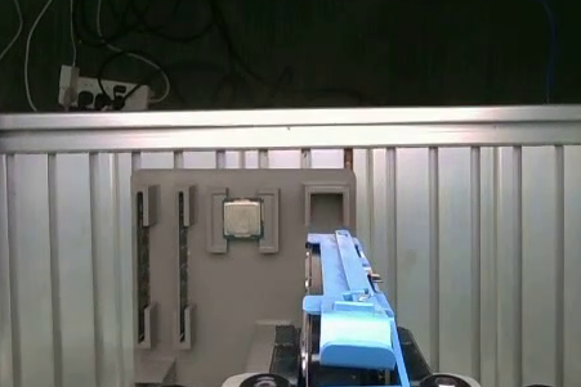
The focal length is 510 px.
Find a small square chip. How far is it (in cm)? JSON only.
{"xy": [244, 219], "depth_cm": 45.6}
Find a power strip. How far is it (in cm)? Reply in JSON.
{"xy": [97, 89], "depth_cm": 127.1}
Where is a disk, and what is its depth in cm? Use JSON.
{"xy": [348, 333], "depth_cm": 12.3}
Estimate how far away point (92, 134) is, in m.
0.473
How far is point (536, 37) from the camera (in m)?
1.293
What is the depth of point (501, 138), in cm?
47.5
